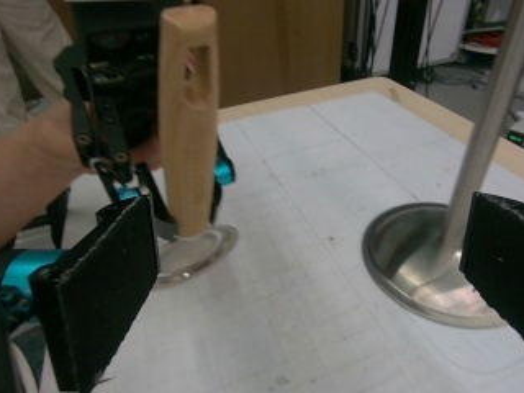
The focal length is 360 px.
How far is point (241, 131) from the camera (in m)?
0.542
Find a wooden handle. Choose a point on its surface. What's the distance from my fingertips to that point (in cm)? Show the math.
Where the fingertips would meet: pixel (299, 216), depth ≈ 11.2 cm
Wooden handle: pixel (184, 167), depth ≈ 14.6 cm
Ahead = object depth − fingertip depth = 14.6 − 11.2 = 3.4 cm
Right of the fingertips ≈ -4.5 cm
Down from the fingertips ≈ -1.8 cm
Straight-line distance = √(ahead² + right² + down²) = √(3.4² + (-4.5)² + (-1.8)²) = 5.9 cm
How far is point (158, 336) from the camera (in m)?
0.278
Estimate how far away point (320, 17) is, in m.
1.819
